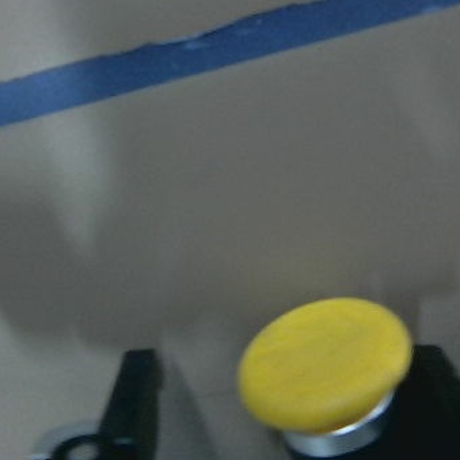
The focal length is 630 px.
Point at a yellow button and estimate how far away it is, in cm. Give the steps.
Position in the image: (324, 364)
Endpoints: (241, 396), (408, 335)
Apparent span = √((408 - 241)² + (396 - 335)²) = 178 px
Real span ≈ 3.9 cm
Distance from the camera = focal length × real span / apparent span = 630 × 3.9 / 178 = 13.8 cm
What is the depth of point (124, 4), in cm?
14.4
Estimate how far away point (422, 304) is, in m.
0.162
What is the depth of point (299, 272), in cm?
15.8
